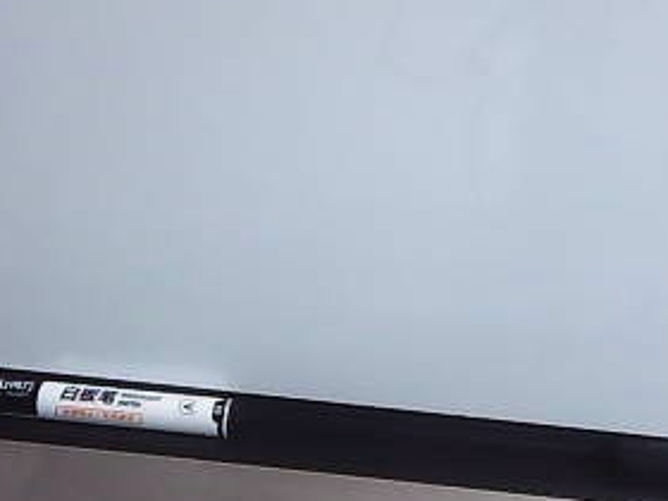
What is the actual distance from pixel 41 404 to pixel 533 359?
18.6 centimetres

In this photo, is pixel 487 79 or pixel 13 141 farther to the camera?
pixel 13 141

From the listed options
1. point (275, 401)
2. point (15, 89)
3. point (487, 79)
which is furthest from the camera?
point (275, 401)

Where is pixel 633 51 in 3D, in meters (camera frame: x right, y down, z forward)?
(0.097, -0.065, 0.352)

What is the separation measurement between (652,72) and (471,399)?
140 millimetres

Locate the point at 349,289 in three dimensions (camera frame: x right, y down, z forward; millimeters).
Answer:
(6, 15, 403)

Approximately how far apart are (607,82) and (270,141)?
0.383ft

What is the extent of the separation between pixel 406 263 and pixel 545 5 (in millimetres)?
103

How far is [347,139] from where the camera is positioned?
38.0cm

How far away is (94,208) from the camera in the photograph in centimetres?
40.6

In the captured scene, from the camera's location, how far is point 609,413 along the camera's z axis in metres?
0.406

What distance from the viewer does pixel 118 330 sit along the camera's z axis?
42.5 cm

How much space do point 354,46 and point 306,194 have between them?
0.056m

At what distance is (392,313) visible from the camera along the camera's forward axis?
0.405 metres

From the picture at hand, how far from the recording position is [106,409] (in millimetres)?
409

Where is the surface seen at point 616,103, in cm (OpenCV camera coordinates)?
(9.4, -4.9, 36.0)

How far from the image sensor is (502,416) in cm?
41.2

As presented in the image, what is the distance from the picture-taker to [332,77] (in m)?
0.372

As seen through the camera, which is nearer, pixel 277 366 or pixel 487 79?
pixel 487 79

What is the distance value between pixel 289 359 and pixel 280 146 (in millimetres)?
85

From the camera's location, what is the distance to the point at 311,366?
41.9 cm

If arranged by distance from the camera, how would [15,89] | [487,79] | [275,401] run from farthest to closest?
1. [275,401]
2. [15,89]
3. [487,79]

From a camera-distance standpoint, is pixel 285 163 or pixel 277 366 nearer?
pixel 285 163
